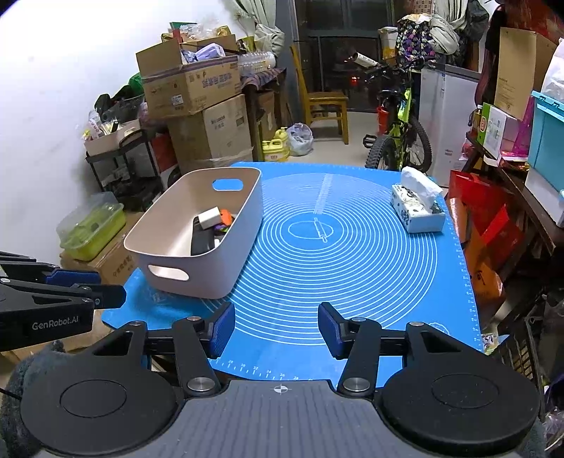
the point at x=130, y=121 z-depth: 105 cm
pixel of the tissue box: x=417, y=209
bin position in the image: x=231, y=260
